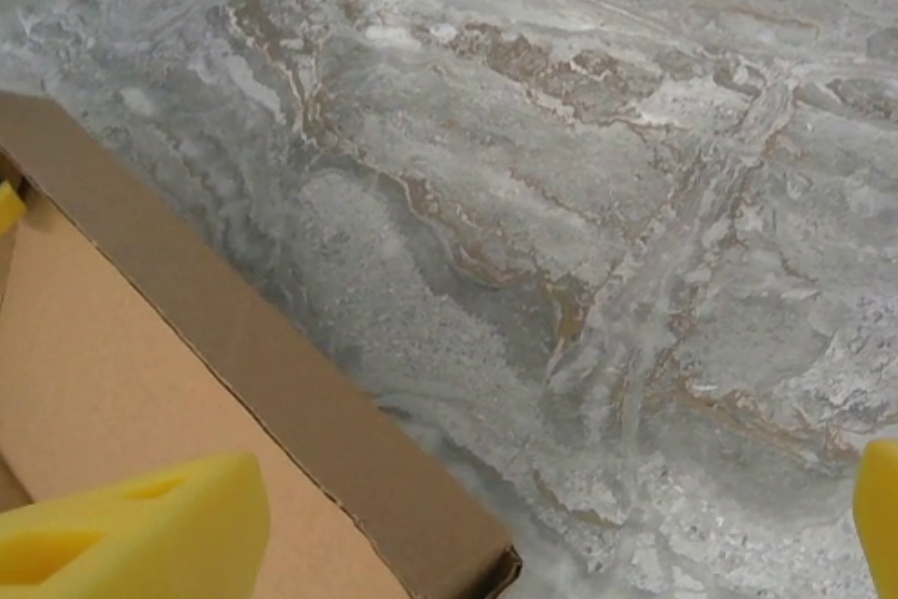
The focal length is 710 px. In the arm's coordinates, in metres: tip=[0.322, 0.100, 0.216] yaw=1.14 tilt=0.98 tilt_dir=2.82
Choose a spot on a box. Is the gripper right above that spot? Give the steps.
Box: at (127, 356)
Spot straight below the gripper: (641, 573)
Gap right in the image ≈ -0.178 m
Gap up in the image ≈ 0.070 m
Image right, in the arm's axes = (cos(yaw), sin(yaw)) = (cos(1.14), sin(1.14)) = (0.418, 0.909)
Image up, in the arm's axes = (-sin(yaw), cos(yaw)) = (-0.909, 0.418)
Move = gap right × image right + gap up × image up = -0.178 × (0.418, 0.909) + 0.070 × (-0.909, 0.418) = (-0.138, -0.133) m
Goal = tip + move = (0.322, 0.100) + (-0.138, -0.133) = (0.184, -0.033) m
Distance to move = √((-0.138)² + (-0.133)²) = 0.192 m
Lined up (within 0.02 m)? 0.192 ≥ 0.02, so no
